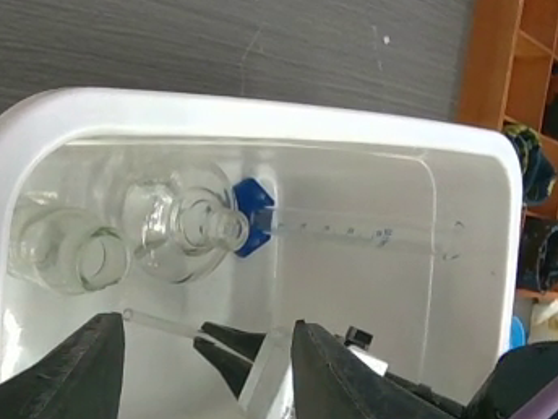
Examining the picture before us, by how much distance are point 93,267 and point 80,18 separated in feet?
0.520

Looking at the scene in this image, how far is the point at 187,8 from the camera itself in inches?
16.64

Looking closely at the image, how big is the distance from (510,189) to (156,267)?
0.689 ft

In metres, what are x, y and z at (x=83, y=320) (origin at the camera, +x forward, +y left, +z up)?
(0.385, 0.122, -0.069)

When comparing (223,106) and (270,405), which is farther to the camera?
(270,405)

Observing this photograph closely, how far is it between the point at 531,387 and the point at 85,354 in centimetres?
20.4

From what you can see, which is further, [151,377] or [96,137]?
[151,377]

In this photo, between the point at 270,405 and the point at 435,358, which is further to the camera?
the point at 435,358

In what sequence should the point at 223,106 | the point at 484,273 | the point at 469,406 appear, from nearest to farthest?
the point at 223,106 → the point at 469,406 → the point at 484,273

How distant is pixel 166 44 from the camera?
41.3cm

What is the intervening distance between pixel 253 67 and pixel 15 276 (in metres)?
0.229

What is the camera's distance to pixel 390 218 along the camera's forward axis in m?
0.409

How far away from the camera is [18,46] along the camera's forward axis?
1.124ft

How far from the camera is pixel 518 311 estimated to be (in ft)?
2.738

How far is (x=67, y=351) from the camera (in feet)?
0.364

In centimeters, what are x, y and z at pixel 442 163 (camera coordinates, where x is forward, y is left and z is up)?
(39.1, -9.6, 2.7)

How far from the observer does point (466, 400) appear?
1.336 feet

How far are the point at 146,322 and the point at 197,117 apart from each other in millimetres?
240

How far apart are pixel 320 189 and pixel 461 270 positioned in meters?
0.111

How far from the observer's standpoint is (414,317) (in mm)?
430

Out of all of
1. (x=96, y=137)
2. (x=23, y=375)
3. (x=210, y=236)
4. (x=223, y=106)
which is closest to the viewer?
(x=23, y=375)

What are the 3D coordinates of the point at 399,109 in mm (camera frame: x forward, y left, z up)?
(606, -109, 91)

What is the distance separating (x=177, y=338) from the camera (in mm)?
440
